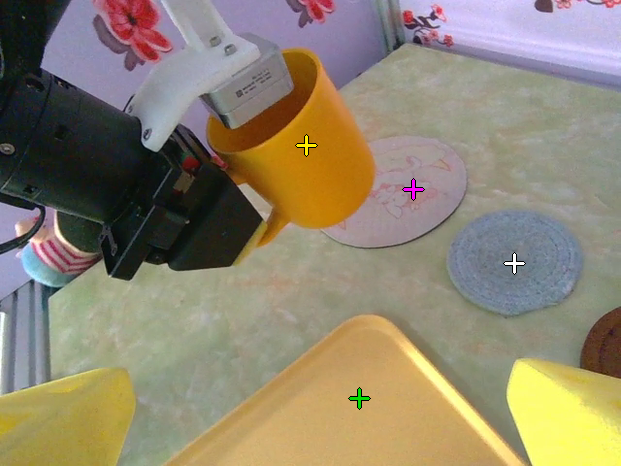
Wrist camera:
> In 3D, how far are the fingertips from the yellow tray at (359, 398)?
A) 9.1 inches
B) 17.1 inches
A)
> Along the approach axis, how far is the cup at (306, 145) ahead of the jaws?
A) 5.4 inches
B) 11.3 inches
A)
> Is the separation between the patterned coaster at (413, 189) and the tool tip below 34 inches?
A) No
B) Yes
B)
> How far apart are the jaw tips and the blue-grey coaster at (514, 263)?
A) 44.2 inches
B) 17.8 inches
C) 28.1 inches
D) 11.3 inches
D)
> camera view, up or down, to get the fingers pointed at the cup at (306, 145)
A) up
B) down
A)
